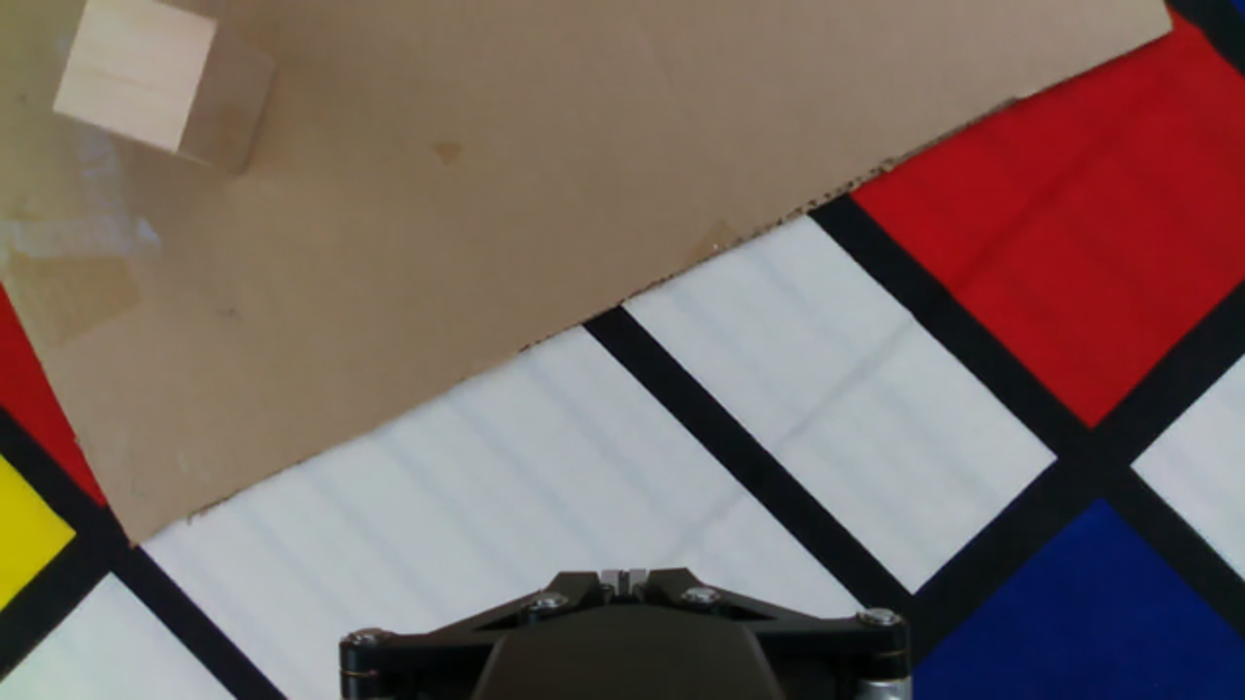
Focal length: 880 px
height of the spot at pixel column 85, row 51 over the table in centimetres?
approx. 6.2 cm

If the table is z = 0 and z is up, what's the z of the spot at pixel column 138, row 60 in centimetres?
approx. 6.3 cm

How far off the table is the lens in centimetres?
approx. 43.9 cm

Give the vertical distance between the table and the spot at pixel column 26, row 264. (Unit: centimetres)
approx. 0.0 cm

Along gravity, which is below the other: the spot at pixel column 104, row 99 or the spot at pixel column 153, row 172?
the spot at pixel column 153, row 172

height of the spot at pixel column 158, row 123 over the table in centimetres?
approx. 6.3 cm

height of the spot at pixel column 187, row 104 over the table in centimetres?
approx. 6.3 cm

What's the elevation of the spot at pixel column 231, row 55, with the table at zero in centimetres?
approx. 4.5 cm

